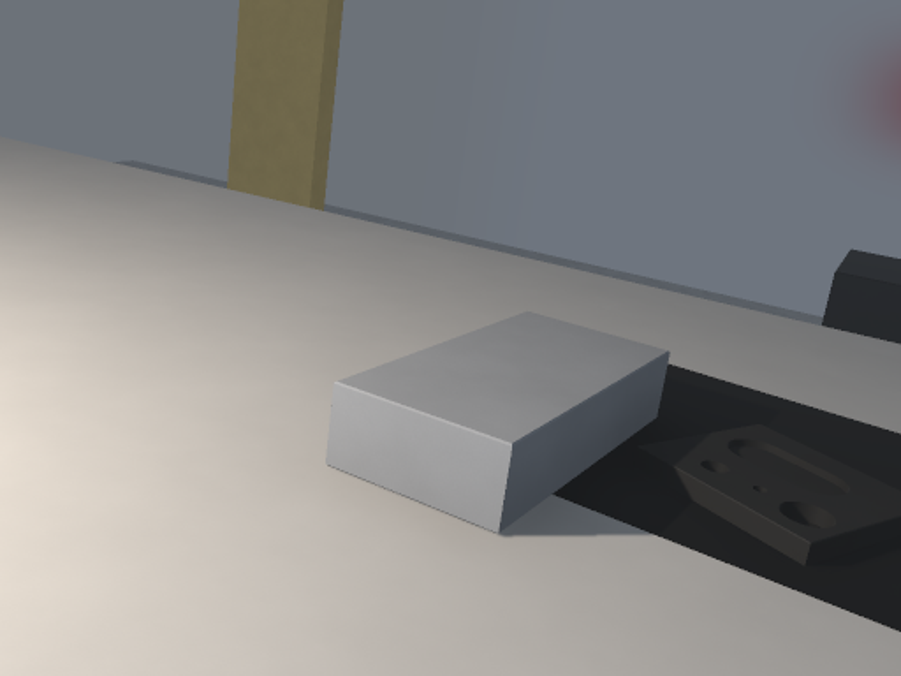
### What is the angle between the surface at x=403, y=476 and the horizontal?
90°

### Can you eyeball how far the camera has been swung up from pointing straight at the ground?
73°

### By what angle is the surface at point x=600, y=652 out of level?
0°

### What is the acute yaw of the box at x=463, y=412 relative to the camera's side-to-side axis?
59°

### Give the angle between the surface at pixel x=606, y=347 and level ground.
0°

